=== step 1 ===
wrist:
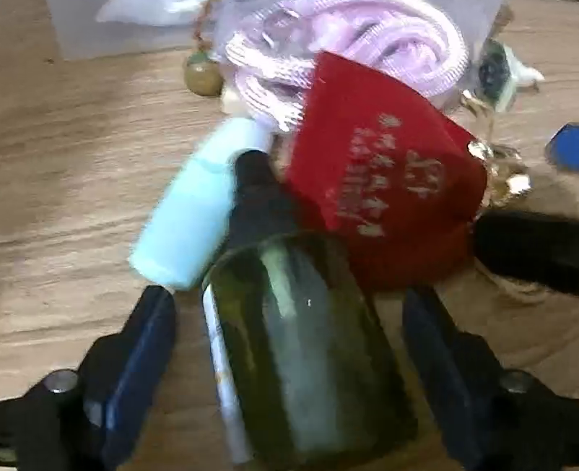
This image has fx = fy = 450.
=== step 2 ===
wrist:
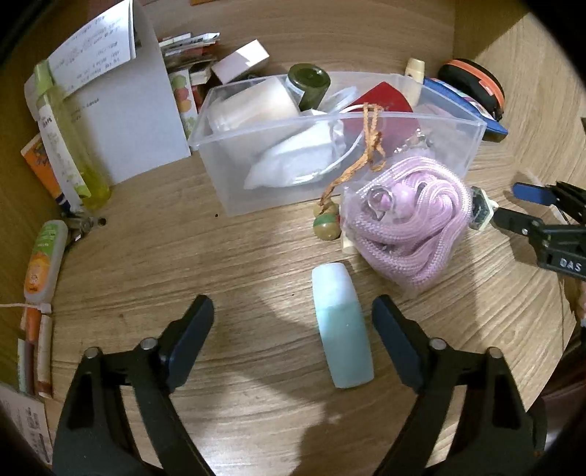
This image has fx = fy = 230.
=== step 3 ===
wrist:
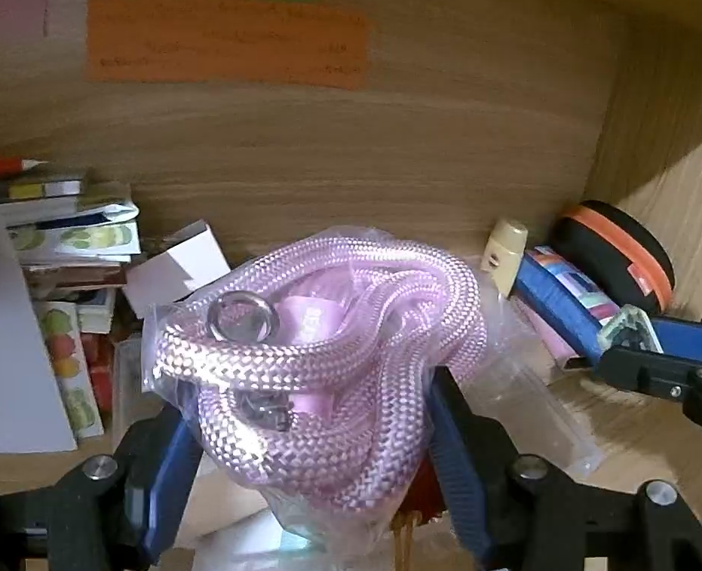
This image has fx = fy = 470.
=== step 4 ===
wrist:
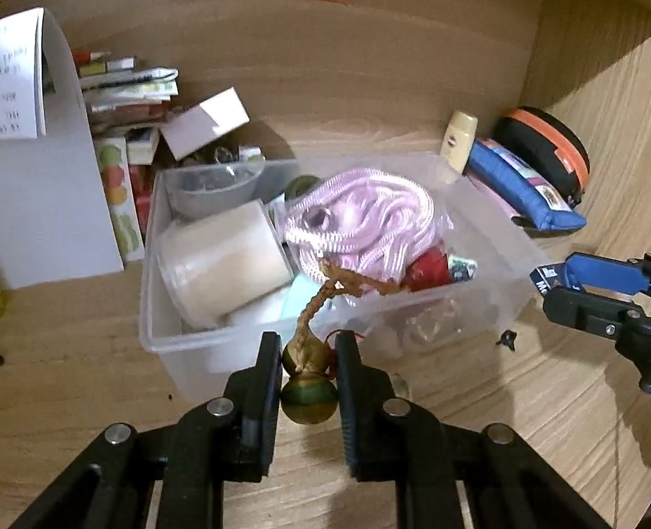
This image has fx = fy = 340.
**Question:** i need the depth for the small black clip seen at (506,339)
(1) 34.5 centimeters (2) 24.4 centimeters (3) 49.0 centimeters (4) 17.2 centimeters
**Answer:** (2)

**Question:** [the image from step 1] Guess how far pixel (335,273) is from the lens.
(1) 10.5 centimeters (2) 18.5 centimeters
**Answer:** (1)

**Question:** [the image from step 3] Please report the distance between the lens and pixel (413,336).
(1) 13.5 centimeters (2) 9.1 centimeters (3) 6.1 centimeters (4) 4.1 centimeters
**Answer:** (1)

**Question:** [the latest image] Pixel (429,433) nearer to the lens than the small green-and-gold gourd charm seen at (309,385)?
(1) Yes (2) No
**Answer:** (1)

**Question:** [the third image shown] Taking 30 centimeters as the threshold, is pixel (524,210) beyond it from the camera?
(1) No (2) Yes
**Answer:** (2)

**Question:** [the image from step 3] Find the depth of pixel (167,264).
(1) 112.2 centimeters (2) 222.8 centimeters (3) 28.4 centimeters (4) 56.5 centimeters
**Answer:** (3)

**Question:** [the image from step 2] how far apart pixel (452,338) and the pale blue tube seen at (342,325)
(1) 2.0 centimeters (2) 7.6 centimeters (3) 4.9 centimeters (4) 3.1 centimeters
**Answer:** (2)

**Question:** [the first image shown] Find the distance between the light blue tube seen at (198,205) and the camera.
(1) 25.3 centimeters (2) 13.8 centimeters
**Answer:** (2)

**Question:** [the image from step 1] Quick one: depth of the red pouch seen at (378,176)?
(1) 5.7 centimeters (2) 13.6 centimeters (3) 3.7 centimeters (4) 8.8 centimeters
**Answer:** (2)

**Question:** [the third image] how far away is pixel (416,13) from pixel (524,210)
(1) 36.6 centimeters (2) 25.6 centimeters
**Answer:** (2)

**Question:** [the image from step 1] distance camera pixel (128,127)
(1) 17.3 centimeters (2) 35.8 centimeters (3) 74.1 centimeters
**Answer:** (1)

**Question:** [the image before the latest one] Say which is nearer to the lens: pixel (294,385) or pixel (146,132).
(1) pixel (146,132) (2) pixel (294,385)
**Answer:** (2)

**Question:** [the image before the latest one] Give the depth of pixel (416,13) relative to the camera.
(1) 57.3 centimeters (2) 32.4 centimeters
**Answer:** (2)

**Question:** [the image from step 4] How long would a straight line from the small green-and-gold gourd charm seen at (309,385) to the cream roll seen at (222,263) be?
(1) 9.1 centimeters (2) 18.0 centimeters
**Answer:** (1)

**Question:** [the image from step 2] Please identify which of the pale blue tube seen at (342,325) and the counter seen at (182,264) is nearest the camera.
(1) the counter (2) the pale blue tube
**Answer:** (2)

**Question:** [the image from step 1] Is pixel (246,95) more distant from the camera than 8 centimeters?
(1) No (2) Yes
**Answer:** (2)

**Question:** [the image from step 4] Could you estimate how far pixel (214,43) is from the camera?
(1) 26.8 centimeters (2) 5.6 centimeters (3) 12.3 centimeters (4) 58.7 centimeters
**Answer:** (1)

